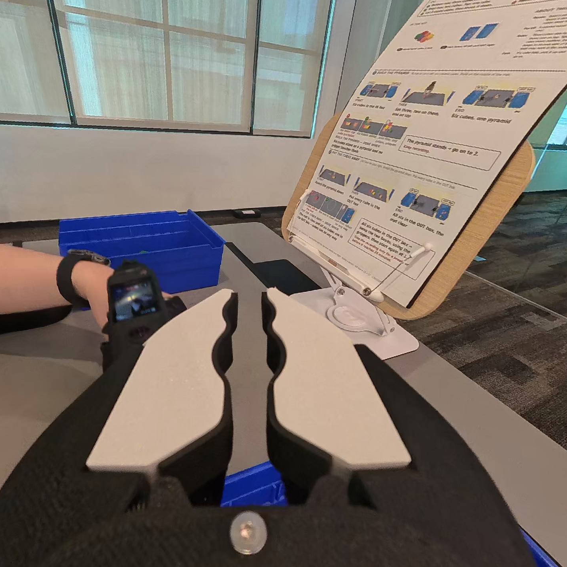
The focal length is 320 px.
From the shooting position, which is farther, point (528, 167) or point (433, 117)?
point (433, 117)

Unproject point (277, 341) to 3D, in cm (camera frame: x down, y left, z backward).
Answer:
(1.9, 0.3, -9.7)

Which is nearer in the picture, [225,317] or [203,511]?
[203,511]

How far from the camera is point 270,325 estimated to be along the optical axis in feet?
0.347

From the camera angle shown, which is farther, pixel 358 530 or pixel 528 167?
pixel 528 167

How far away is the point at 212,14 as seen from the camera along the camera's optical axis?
8.797 ft

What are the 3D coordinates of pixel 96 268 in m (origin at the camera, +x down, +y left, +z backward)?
(-0.015, 0.212, -0.342)

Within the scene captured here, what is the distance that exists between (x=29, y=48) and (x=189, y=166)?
1310 mm

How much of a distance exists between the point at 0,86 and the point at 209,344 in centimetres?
312.1

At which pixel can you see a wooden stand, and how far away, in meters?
(482, 241), 0.383 meters

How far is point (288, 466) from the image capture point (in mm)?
70

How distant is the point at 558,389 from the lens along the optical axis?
166.9 centimetres

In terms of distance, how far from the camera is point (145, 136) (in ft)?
8.932

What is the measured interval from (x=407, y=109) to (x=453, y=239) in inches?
8.15

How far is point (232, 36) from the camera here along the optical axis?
2.825 m

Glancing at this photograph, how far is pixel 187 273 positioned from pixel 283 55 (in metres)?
3.232

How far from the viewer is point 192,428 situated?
67mm

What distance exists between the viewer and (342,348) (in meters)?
0.095
